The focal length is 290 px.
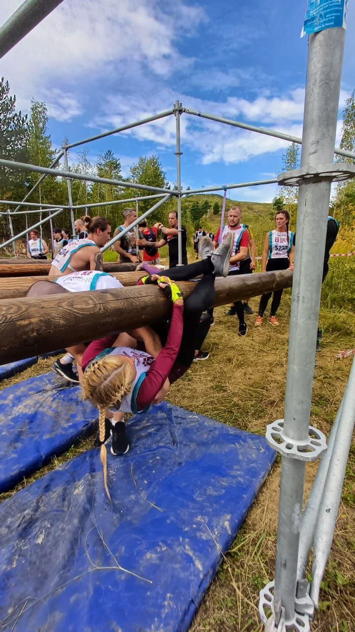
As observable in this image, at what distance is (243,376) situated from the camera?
132 inches

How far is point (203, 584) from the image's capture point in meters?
1.31

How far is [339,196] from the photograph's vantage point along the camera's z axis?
36.0 feet

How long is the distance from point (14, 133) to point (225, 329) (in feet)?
96.3

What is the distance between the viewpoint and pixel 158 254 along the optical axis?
6.02 m

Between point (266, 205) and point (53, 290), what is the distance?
80851 mm

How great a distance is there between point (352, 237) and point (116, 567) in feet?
20.9

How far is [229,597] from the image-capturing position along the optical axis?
4.30 feet

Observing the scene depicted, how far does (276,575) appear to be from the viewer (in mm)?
1021

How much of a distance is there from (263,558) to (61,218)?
27.9 meters

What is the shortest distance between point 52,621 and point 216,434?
1394 millimetres

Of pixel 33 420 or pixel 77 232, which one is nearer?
pixel 33 420

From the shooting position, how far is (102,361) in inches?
60.5

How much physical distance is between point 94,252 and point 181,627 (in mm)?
2515

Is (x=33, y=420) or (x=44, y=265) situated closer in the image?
(x=33, y=420)

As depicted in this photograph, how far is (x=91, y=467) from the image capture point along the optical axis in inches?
79.5

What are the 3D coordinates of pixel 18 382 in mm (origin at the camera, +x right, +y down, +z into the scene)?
(-1800, 753, 3320)

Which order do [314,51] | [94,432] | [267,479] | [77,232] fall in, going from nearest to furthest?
[314,51] → [267,479] → [94,432] → [77,232]

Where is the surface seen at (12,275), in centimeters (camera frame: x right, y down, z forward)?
(-178, -44, 315)

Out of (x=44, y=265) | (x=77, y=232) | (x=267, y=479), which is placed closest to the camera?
(x=267, y=479)

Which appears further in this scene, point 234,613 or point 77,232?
point 77,232

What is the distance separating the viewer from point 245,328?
15.2ft

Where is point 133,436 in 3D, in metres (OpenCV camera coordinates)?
(-0.35, 0.96, 2.34)
